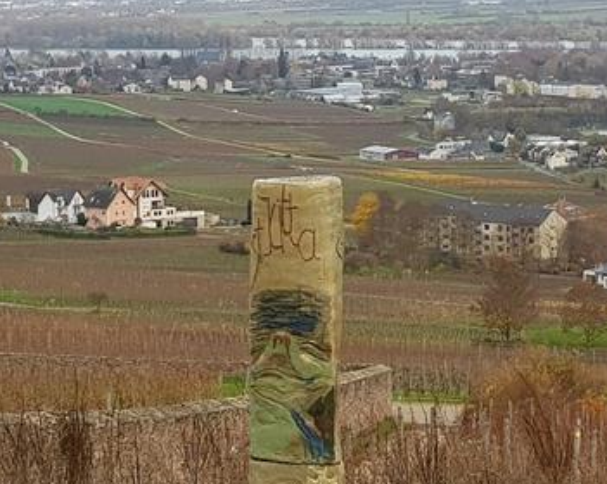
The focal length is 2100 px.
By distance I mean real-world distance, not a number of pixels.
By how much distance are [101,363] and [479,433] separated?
10163mm

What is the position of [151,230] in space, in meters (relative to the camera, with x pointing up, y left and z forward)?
(0.30, 4.14, 57.26)

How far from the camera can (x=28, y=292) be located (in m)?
41.9

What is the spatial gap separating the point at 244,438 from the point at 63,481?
170 inches

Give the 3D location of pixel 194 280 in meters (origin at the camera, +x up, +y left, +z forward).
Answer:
(-0.85, 2.38, 45.95)

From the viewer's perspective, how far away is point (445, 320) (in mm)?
40789

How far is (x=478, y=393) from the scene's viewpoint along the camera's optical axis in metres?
27.9

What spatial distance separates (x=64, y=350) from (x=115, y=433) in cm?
1263

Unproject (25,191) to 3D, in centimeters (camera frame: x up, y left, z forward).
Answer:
(167, 911, 6897)

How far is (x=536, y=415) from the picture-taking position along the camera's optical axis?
64.1ft

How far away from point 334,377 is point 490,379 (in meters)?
19.7

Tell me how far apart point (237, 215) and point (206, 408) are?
132ft

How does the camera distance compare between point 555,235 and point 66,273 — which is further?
point 555,235

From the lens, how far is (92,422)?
20.5 meters

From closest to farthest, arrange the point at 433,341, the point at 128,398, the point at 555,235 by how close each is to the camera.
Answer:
the point at 128,398
the point at 433,341
the point at 555,235

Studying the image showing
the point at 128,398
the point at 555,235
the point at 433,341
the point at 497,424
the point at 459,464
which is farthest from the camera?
the point at 555,235

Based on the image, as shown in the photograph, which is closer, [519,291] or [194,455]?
[194,455]

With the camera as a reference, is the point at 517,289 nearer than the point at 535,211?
Yes

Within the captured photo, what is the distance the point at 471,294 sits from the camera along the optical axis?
1826 inches

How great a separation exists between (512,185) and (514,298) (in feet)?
130

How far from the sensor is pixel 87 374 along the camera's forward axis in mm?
28675

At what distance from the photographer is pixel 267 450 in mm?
9828

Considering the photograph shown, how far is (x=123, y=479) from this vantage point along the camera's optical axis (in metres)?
19.2
